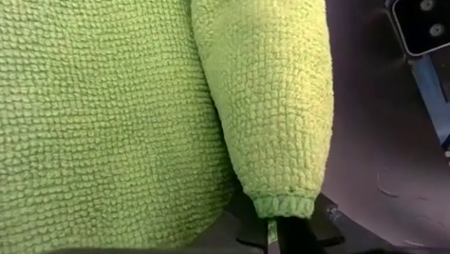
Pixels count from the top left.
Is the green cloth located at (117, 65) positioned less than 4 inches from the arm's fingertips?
Yes.

